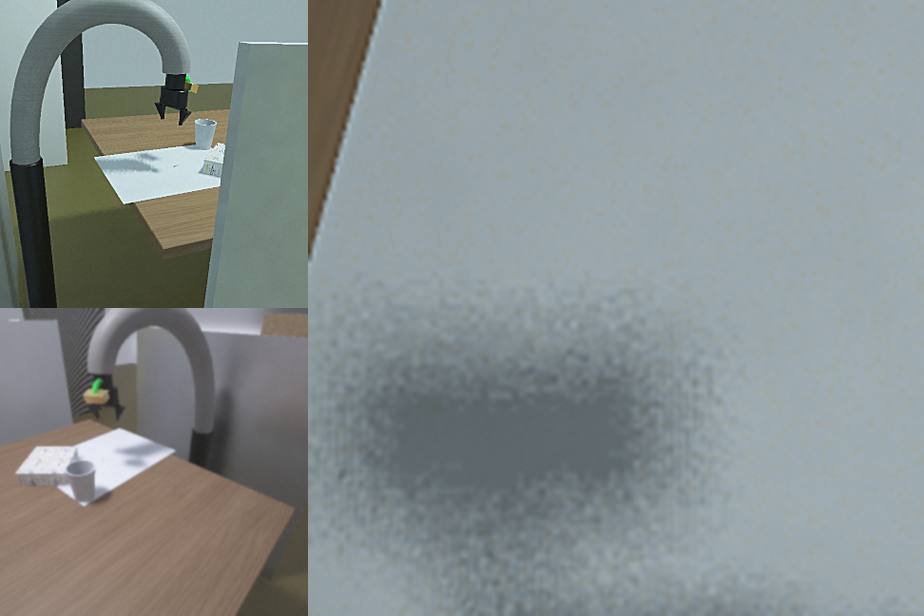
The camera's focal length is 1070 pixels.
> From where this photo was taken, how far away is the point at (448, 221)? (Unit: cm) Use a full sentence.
As far as I can tell, the point at (448, 221) is 23.2 centimetres from the camera.
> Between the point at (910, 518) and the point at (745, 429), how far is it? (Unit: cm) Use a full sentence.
A string stretched from the point at (745, 429) to the point at (910, 518) would measure 4.0 centimetres.
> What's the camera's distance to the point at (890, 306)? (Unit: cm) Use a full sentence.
The z-distance from the camera to the point at (890, 306) is 21.2 centimetres.
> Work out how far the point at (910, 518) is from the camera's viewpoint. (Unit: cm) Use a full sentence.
Seen from the camera, the point at (910, 518) lies at a depth of 21.7 centimetres.
